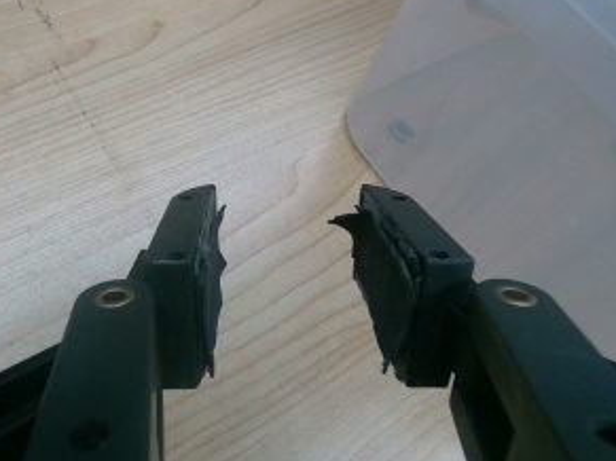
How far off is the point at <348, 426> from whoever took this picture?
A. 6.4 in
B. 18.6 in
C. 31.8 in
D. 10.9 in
A
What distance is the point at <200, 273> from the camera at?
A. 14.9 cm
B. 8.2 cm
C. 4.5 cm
B
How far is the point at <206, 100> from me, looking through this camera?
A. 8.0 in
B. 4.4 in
A
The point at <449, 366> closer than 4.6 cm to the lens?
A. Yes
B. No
B
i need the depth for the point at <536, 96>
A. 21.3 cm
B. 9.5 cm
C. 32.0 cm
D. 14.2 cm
D
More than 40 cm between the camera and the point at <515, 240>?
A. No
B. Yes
A
